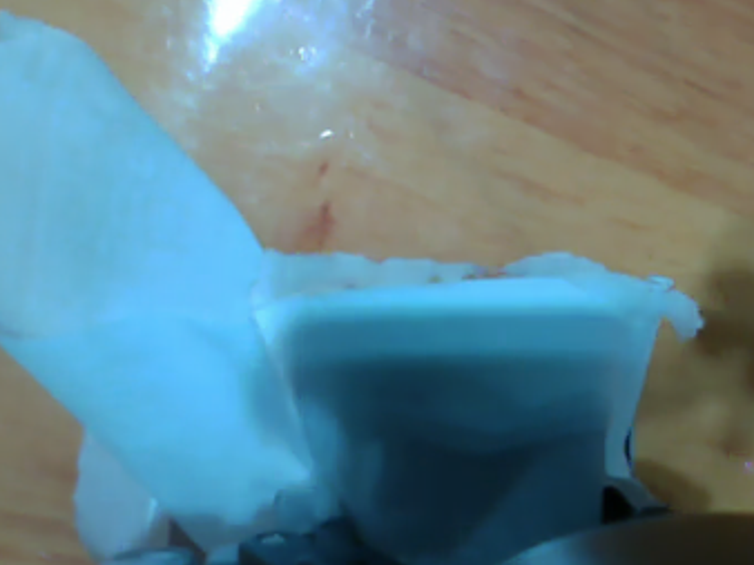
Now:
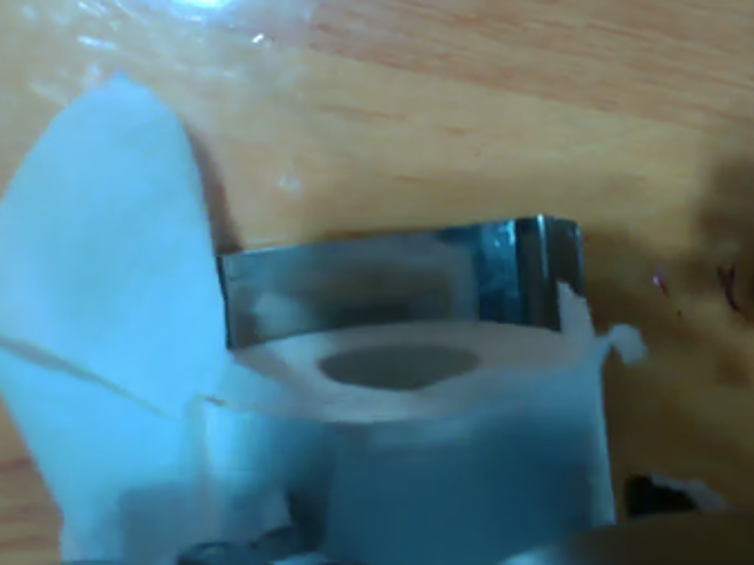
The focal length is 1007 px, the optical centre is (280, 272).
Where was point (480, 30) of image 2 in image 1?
[677, 128]
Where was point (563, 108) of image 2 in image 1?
[746, 224]
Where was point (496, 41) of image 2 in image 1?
[691, 143]
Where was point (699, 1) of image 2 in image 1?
out of view
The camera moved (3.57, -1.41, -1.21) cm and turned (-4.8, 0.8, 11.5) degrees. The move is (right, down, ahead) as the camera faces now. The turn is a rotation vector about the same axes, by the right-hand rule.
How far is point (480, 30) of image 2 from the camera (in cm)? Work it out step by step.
In image 1: (677, 128)
Lens distortion: small
Corrected for the turn = (677, 128) rotated by (4.8, -0.8, -11.5) degrees = (623, -34)
Parallax in x = 623 − 480 = 143 px
Pixels from centre = 623 − 280 = 343 px
Depth = (focal length × move right − pixels from centre × move ahead) / parallax = (1007 × 3.57 − 343 × (-1.21)) / 143 = (3594.99 − (-415.03)) / 143 = 4010.02 / 143 = 28.0 cm
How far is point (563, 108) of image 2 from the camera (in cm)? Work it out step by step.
In image 1: (746, 224)
Lens distortion: small
Corrected for the turn = (746, 224) rotated by (4.8, -0.8, -11.5) degrees = (707, 49)
Parallax in x = 707 − 563 = 144 px
Pixels from centre = 707 − 280 = 427 px
Depth = (focal length × move right − pixels from centre × move ahead) / parallax = (1007 × 3.57 − 427 × (-1.21)) / 144 = (3594.99 − (-516.67)) / 144 = 4111.66 / 144 = 28.6 cm
